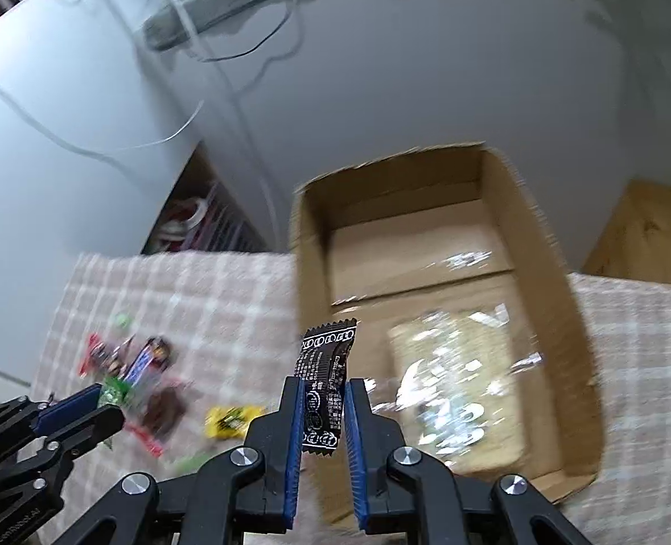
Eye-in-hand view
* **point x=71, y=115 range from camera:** 0.409 metres
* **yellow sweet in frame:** yes
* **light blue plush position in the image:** not in frame
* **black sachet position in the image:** x=326, y=383
